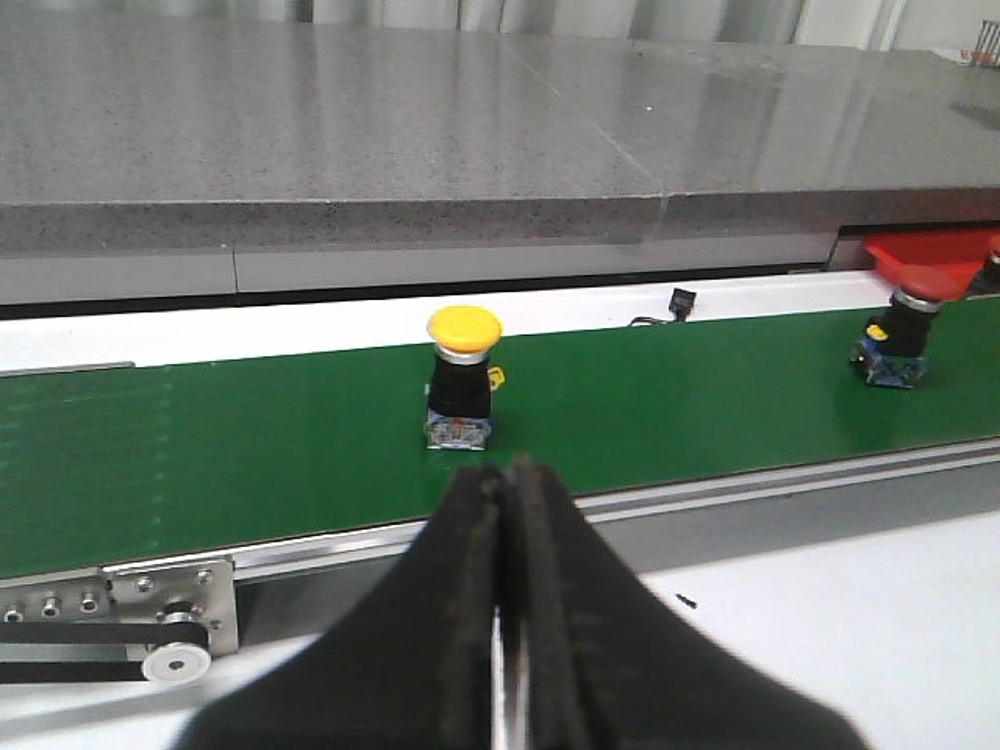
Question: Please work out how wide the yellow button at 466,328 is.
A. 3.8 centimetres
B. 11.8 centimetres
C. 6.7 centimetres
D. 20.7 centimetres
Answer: A

